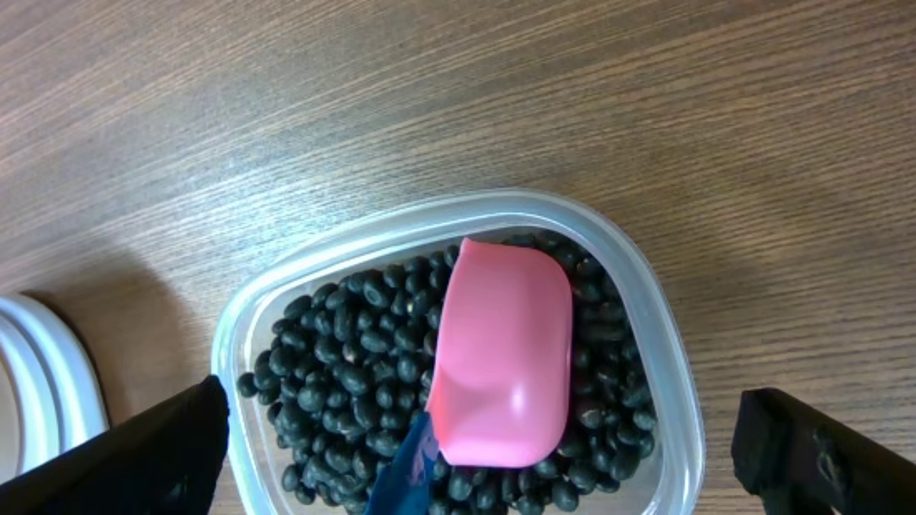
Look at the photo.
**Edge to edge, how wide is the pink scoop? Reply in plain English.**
Width-wise, the pink scoop comes in at 42 mm.

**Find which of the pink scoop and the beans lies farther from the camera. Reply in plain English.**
In terms of distance to the camera, between the pink scoop and the beans the larger belongs to the beans.

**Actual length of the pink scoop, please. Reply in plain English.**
End to end, the pink scoop spans about 66 mm.

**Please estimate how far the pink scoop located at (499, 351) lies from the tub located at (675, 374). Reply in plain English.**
The actual distance between the pink scoop and the tub is close to 49 mm.

